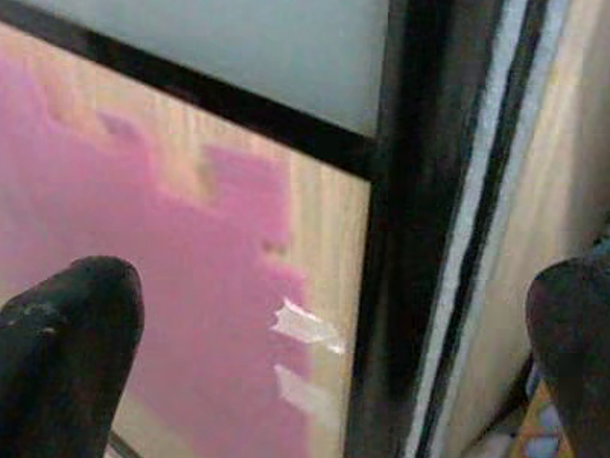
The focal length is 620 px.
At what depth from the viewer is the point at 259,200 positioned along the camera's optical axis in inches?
12.71

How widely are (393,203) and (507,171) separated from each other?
0.050 m

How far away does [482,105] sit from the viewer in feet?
0.776

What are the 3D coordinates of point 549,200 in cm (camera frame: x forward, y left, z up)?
(45.8, -18.0, 2.1)

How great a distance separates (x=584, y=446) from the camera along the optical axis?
0.082 metres

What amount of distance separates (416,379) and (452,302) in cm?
5.2

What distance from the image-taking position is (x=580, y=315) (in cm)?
8.4

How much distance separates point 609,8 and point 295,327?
27.0 cm

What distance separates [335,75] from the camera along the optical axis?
0.833 ft

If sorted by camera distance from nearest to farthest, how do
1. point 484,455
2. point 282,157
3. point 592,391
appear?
point 592,391 < point 282,157 < point 484,455

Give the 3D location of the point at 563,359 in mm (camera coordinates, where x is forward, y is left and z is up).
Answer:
(87, -37, -19)

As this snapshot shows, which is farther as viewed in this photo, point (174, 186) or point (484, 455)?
point (484, 455)

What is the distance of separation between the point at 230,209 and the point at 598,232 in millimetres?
518

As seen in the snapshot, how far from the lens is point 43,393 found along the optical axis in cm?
6.3

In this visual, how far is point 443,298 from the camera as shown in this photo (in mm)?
291

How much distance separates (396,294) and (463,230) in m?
0.046

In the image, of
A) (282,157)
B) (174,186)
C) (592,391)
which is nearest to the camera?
(592,391)

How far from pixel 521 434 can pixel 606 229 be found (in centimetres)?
27.2

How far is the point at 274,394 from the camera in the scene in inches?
16.72

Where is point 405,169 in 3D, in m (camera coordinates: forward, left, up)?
(0.254, -0.041, 0.024)

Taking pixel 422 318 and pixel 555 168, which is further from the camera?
pixel 555 168

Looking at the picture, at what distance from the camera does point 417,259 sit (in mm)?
276

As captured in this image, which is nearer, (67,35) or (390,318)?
(390,318)
